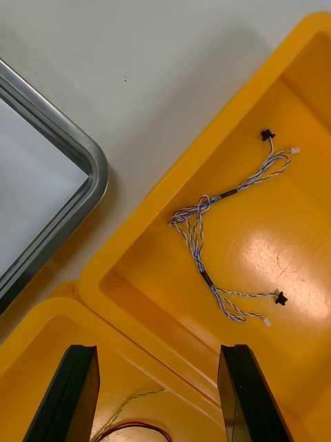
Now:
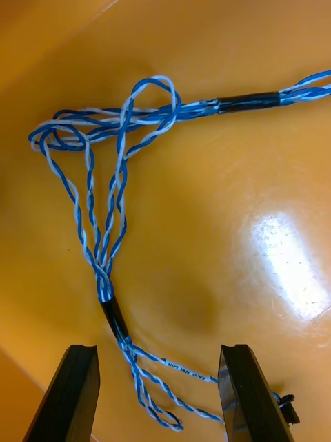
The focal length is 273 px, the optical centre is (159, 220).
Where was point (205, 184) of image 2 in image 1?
[223, 220]
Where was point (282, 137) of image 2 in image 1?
[241, 200]
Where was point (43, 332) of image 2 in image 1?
[181, 294]
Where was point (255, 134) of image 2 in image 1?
[233, 201]
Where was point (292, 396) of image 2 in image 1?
[281, 290]
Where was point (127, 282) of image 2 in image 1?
[207, 262]
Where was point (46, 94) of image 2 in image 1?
[170, 208]
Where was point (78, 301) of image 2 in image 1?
[192, 276]
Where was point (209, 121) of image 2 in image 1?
[219, 201]
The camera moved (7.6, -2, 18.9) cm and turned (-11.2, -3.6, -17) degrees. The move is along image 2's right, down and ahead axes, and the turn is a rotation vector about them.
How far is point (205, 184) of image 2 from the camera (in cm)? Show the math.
Match in image 1: (223, 220)
Lens distortion: small
Corrected for the turn = (223, 220) rotated by (11.2, 3.6, 17) degrees = (247, 188)
Parallax in x = 247 - 205 = 42 px
Pixels from centre = 247 - 159 = 88 px
Depth = (focal length × move right - pixels from centre × move ahead) / parallax = (273 × 7.6 - 88 × 18.9) / 42 = (2074.8 - 1663.2) / 42 = 411.6 / 42 = 9.8 cm
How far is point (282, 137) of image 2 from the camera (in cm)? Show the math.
Match in image 1: (241, 200)
Lens distortion: small
Corrected for the turn = (241, 200) rotated by (11.2, 3.6, 17) degrees = (273, 174)
Parallax in y = 174 - 137 = 37 px
Pixels from centre = 174 - 220 = -46 px
Depth = (focal length × move down - pixels from centre × move ahead) / parallax = (273 × (-2) - (-46) × 18.9) / 37 = (-546 - (-869.4)) / 37 = 323.4 / 37 = 8.7 cm
